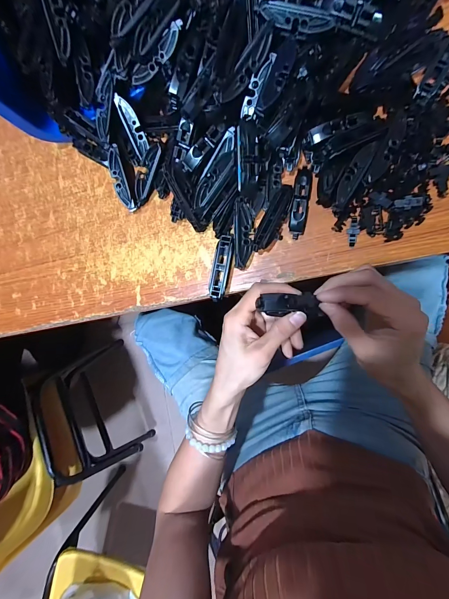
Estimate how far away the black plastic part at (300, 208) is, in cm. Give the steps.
Edges: (305, 166), (294, 240)
Actual size ≈ 8.6 cm
Apparent size = √((305 - 294)² + (240 - 166)²) = 75 px
Focal length ≈ 270 px
Depth = focal length · actual size / apparent size = 270 · 8.6 / 75 = 31.0 cm
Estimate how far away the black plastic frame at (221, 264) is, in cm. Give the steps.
Edges: (228, 235), (215, 301)
Actual size ≈ 8.2 cm
Apparent size = √((228 - 215)² + (301 - 235)²) = 67 px
Depth = focal length · actual size / apparent size = 270 · 8.2 / 67 = 33.0 cm
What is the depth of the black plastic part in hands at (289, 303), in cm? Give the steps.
Edges: (255, 305), (319, 305)
Actual size ≈ 5.7 cm
Apparent size = 319 - 255 = 64 px
Depth = focal length · actual size / apparent size = 270 · 5.7 / 64 = 24.0 cm
